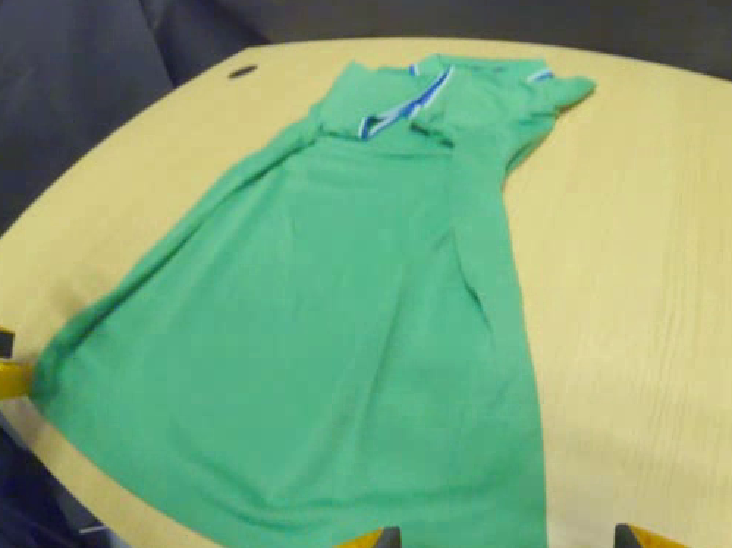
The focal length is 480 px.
Now determine: the spot at 125,128 or the spot at 192,452, which is farther from the camera?
A: the spot at 192,452 B: the spot at 125,128
=> B: the spot at 125,128
What's the straight distance from the spot at 214,450 over to the spot at 360,487?
A: 0.09 m B: 0.15 m C: 0.05 m
=> A: 0.09 m
does the spot at 214,450 sit further than 0.6 m away from the lens
A: Yes B: No
=> B: No
The spot at 298,290: more than 0.5 m from the lens or not?
A: Yes B: No
=> B: No
What is the distance between the camera and the spot at 140,276?
A: 0.73 m B: 0.36 m C: 1.51 m
=> B: 0.36 m
Straight-line distance, the spot at 298,290 to the spot at 562,394?
A: 0.29 m B: 0.18 m C: 0.47 m
=> B: 0.18 m
